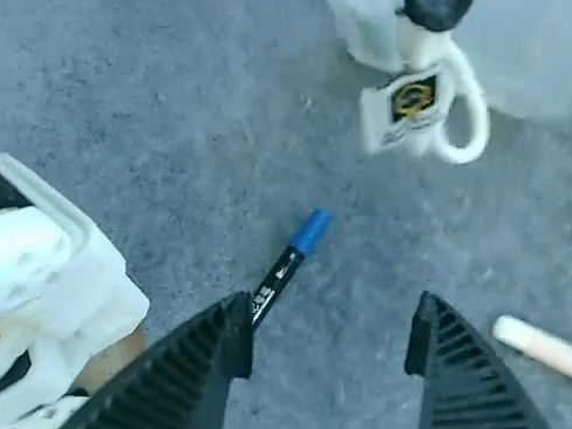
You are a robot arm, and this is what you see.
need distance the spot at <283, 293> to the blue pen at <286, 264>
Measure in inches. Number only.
0.6
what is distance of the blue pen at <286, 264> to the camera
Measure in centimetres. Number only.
24.9
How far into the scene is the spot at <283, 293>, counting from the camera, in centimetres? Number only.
25.1
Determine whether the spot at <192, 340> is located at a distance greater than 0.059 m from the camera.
Yes.
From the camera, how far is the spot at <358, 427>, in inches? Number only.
8.7
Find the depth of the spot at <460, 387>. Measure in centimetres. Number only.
9.4
